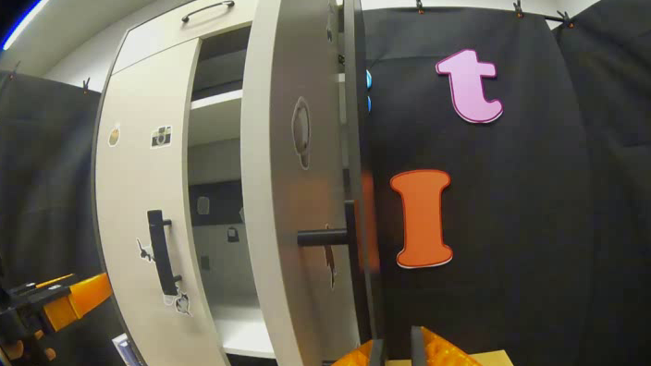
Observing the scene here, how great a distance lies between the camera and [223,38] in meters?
0.299

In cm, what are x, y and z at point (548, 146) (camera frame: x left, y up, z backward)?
(-40.3, 9.1, -42.8)

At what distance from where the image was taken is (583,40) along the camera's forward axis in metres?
0.390

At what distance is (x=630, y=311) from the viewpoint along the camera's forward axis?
27.3 centimetres

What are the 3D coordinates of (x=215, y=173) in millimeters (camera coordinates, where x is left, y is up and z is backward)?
(190, 22, -487)

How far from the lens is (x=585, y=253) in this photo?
38.4 centimetres

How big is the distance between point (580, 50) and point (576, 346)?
2.453 ft

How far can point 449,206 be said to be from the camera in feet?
1.506

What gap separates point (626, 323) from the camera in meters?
0.274

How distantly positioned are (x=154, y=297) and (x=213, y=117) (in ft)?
0.723

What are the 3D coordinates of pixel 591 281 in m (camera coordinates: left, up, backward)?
(-0.513, -0.210, -0.372)

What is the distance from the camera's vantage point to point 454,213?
0.456m

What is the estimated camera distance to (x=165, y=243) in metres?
0.223

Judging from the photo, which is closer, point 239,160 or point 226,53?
point 226,53

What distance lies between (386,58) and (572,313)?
0.685 m

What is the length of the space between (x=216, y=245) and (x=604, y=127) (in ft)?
2.515

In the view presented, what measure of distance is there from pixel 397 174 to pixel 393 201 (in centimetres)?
5.2

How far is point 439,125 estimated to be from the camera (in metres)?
0.475

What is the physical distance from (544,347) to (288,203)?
62.9 cm
